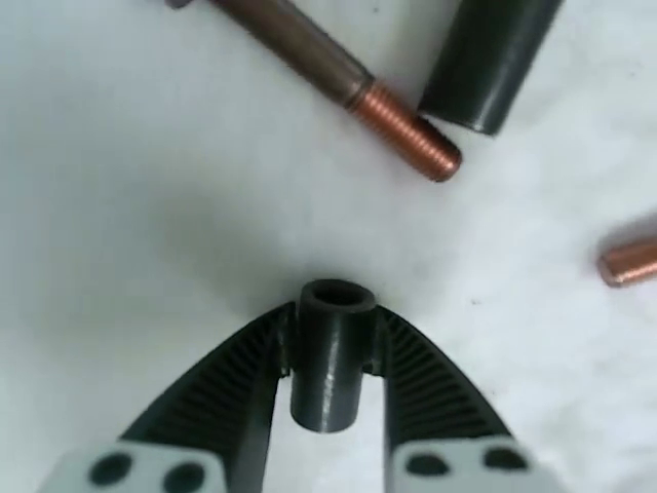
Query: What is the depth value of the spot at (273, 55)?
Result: The spot at (273, 55) sits 107 mm from the camera.
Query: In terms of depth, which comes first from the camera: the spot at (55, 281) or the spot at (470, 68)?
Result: Of the spot at (55, 281) and the spot at (470, 68), the one in front from the camera's view is the spot at (470, 68).
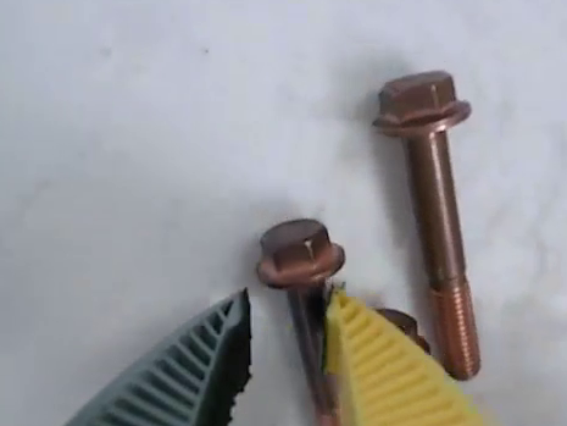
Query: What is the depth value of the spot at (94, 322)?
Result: The spot at (94, 322) sits 141 mm from the camera.
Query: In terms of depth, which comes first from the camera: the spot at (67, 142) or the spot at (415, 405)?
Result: Of the spot at (67, 142) and the spot at (415, 405), the one in front from the camera's view is the spot at (415, 405).
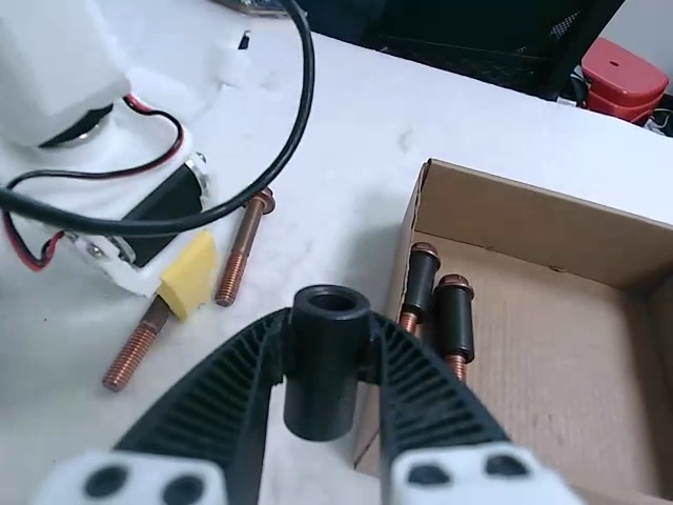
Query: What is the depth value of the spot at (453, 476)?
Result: The spot at (453, 476) sits 73 mm from the camera.
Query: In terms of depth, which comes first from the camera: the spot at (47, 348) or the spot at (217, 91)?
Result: Of the spot at (47, 348) and the spot at (217, 91), the one in front from the camera's view is the spot at (47, 348).
